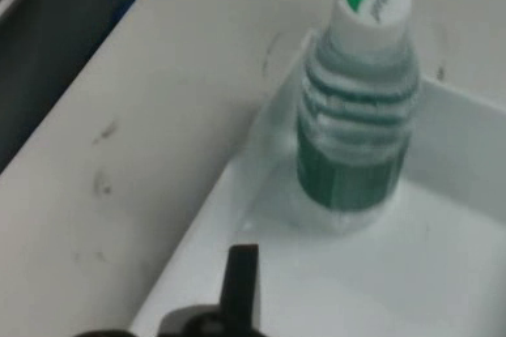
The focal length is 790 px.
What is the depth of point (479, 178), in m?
0.48
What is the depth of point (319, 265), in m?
0.46
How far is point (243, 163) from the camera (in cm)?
43.7
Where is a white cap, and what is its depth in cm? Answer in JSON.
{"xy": [371, 8], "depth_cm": 34.4}
